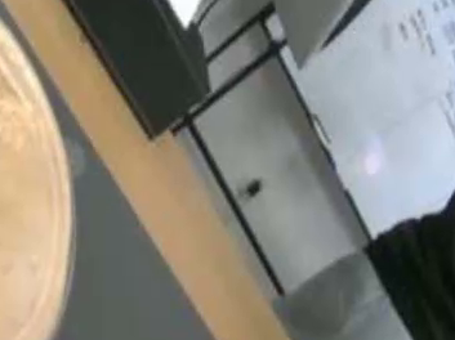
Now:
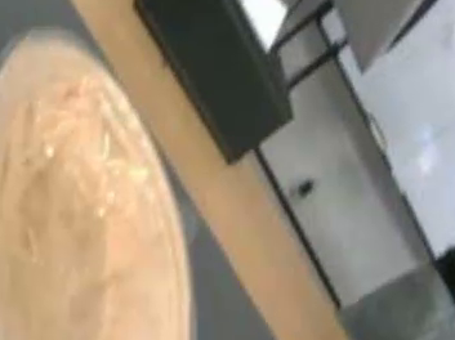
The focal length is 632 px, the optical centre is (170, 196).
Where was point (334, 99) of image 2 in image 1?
[278, 98]
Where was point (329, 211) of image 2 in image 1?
[277, 210]
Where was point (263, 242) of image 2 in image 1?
[184, 214]
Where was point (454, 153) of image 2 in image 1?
[394, 151]
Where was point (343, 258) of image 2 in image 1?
[291, 256]
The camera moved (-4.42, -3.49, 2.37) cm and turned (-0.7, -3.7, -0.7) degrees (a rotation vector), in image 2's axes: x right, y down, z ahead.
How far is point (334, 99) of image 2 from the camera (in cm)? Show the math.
Same point in image 1: (278, 98)
Lens distortion: small, but non-square pixels can throw off triangulation
Estimated depth: about 295.9 cm
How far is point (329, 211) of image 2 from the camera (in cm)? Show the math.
Same point in image 1: (277, 210)
Lens distortion: small
Corrected for the turn = (277, 210) rotated by (0.7, 3.7, 0.7) degrees = (319, 204)
Shift in x = 319 - 329 = -10 px
Pixels from centre = 319 - 170 = 149 px
Depth = (focal length * move right - pixels from centre * move ahead) / shift = (632 * (-4.42) - 149 * 2.37) / (-10) = (-2793.44 - 353.13) / (-10) = -3146.57 / (-10) = 314.7 cm
